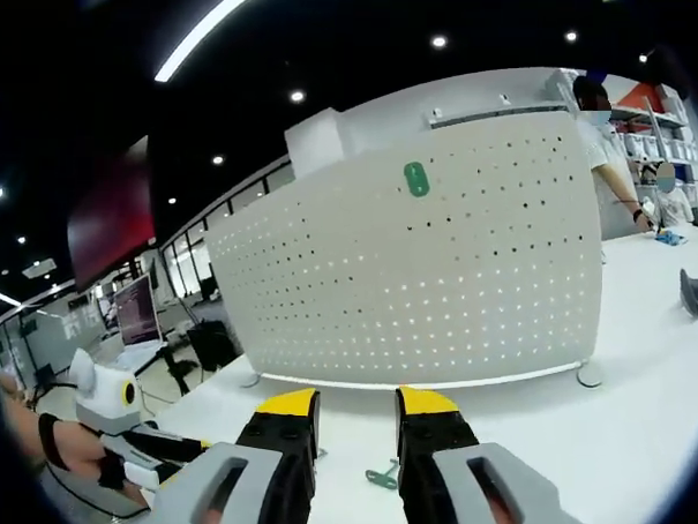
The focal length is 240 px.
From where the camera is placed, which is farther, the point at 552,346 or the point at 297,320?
the point at 297,320

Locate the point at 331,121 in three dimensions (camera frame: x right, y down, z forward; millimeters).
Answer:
(-208, -1614, 2467)

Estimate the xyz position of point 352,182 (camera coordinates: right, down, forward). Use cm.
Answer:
(0.4, -10.8, 32.1)

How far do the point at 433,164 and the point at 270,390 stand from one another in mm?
518

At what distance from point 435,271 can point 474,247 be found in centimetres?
6.0

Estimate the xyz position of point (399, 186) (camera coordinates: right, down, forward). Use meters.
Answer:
(0.064, -0.097, 0.295)

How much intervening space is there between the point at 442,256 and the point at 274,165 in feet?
13.206

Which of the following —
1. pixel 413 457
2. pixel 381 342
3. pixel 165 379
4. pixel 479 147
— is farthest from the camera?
pixel 165 379

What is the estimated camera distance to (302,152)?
268.2 cm

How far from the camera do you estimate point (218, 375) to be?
1.871 ft

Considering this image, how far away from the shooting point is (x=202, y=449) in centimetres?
17.6

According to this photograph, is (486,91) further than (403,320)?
Yes

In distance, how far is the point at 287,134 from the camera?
2.717 meters

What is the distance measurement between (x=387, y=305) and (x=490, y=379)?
0.685ft

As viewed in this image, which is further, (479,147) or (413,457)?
(479,147)

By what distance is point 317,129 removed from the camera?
2.548 meters

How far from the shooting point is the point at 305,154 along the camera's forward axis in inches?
105.07

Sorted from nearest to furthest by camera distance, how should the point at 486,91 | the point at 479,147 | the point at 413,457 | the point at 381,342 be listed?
the point at 413,457
the point at 479,147
the point at 381,342
the point at 486,91

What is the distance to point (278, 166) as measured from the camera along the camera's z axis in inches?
144.35

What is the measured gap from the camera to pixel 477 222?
265 millimetres

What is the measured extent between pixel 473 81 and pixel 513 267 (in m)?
2.977

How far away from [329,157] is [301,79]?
41.69 inches

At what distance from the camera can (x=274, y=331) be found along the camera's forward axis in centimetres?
46.0
